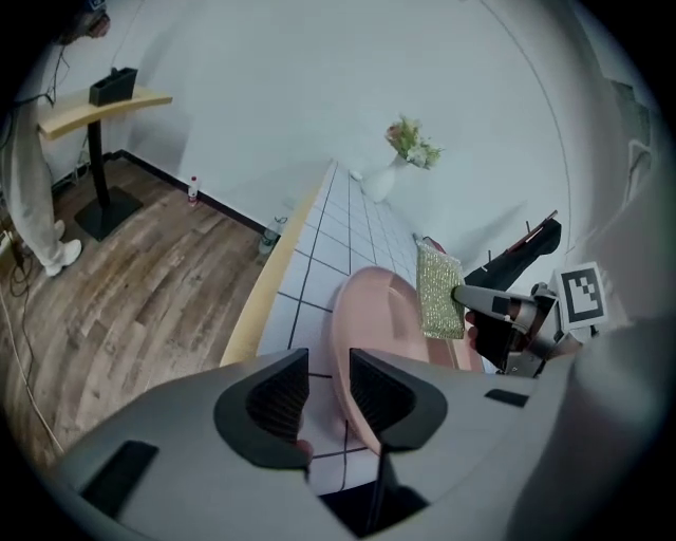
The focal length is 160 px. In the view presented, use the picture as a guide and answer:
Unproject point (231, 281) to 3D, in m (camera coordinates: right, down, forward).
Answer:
(-0.581, 0.058, 0.813)

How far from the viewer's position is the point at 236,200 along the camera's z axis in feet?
3.05

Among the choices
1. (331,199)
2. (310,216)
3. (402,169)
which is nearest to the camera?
(310,216)

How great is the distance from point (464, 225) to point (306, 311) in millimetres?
1277

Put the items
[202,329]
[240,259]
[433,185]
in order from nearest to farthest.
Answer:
1. [202,329]
2. [433,185]
3. [240,259]

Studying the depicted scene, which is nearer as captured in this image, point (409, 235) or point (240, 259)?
point (409, 235)

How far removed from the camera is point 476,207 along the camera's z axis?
2.683ft

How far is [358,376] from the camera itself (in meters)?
0.10

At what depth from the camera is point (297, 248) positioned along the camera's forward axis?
0.20m

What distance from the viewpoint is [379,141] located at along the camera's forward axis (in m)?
0.66

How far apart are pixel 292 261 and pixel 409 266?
35.7 cm

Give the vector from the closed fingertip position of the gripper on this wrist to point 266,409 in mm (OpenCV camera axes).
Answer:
(-41, 14, -50)

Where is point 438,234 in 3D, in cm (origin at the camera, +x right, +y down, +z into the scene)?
(74.3, -26.6, 100.1)

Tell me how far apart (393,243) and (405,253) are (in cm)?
5.7

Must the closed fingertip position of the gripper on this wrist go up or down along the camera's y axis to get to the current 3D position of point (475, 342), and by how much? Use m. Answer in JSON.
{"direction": "down", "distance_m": 0.047}

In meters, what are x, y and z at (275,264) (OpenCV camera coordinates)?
(-0.064, -0.007, 0.165)

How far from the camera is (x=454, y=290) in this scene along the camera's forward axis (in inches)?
7.44

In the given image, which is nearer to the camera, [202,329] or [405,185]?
[202,329]

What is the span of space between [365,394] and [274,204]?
1085 millimetres

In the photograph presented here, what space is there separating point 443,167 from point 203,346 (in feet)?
4.98

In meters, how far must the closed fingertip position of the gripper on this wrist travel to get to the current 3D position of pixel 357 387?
0.03

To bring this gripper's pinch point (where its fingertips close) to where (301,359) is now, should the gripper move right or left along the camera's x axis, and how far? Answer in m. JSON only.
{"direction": "left", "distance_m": 0.030}

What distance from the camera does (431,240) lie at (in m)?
0.73

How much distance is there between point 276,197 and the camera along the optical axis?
0.92 metres

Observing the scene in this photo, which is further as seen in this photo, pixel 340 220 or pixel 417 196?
pixel 417 196

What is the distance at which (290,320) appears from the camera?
0.14 metres

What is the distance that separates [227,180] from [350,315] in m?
1.16
